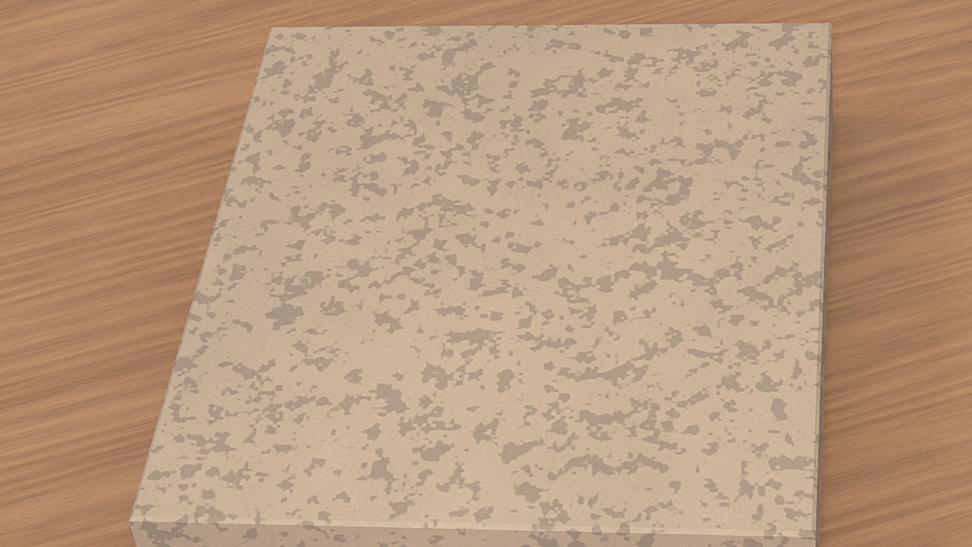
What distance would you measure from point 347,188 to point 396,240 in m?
0.023

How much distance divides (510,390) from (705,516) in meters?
0.055

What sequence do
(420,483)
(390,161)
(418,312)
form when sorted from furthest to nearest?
1. (390,161)
2. (418,312)
3. (420,483)

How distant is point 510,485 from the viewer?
1.694ft

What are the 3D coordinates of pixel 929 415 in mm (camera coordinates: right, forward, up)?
(99, 559, -32)

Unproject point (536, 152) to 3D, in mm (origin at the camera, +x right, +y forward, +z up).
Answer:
(12, 592, 29)

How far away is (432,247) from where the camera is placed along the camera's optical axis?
57.2 centimetres

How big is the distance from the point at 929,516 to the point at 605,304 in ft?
0.274

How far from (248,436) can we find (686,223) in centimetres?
11.2

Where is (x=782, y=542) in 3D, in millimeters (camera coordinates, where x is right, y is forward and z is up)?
(59, 501, -54)

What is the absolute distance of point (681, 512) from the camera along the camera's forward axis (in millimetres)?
506

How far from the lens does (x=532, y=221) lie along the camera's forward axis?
574 millimetres

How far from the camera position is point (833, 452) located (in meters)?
0.554

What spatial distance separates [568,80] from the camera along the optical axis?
610mm

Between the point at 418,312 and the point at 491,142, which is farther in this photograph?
the point at 491,142

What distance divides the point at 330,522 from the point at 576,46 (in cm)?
15.9

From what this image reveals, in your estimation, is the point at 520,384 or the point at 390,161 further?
the point at 390,161

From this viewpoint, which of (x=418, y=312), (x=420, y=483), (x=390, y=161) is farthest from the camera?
(x=390, y=161)

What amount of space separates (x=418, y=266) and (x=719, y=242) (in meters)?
0.068

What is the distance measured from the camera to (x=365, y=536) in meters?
0.516

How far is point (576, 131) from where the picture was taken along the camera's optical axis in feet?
1.955

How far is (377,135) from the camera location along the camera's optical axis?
602mm
